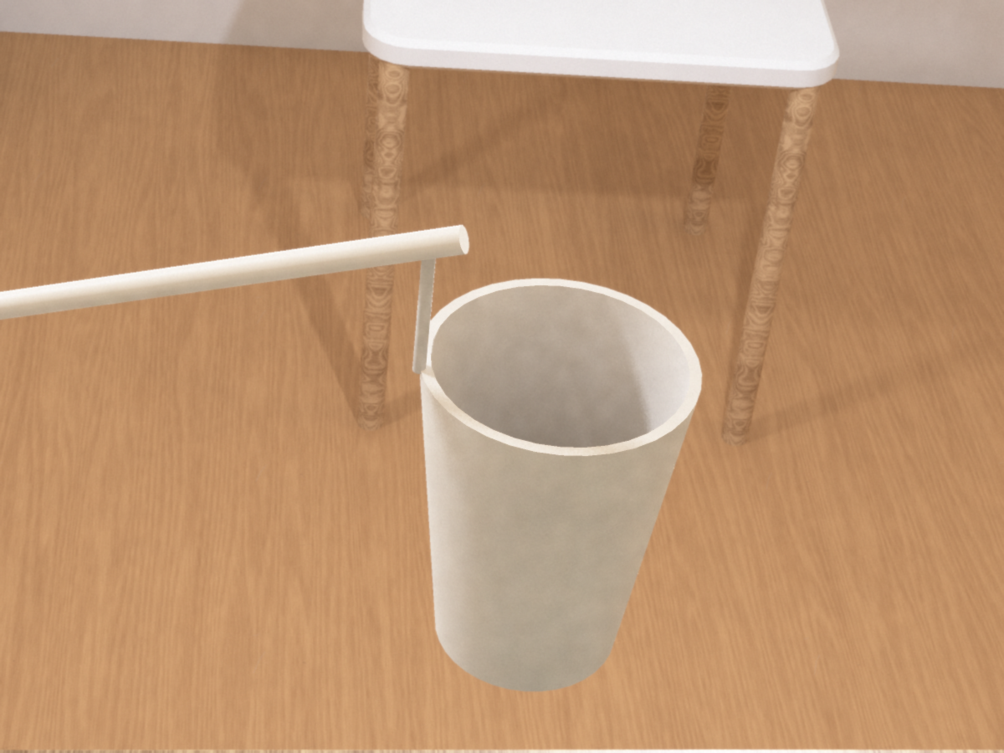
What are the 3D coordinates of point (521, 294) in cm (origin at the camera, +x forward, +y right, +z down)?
(57.9, 0.5, -2.1)

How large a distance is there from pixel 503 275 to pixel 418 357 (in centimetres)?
196.4

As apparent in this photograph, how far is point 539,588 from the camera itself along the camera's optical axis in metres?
0.56

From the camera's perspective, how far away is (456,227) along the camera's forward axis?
521mm

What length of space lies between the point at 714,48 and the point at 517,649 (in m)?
1.50

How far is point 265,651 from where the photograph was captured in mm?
2017

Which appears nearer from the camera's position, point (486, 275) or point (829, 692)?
point (829, 692)

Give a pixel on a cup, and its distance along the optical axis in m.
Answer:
[541, 509], 0.540 m

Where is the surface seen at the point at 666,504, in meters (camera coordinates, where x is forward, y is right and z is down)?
(2.225, 0.165, 0.128)

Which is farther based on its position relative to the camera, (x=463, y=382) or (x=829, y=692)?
(x=829, y=692)

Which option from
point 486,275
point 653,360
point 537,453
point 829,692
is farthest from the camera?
point 486,275

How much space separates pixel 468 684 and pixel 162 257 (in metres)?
0.71

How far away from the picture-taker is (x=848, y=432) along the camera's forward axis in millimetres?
2341

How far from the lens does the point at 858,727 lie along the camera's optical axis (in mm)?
2009

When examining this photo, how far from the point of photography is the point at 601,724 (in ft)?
6.51

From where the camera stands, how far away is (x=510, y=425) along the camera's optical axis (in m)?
0.60

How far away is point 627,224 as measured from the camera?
102.63 inches

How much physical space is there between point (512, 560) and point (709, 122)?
1.99 meters
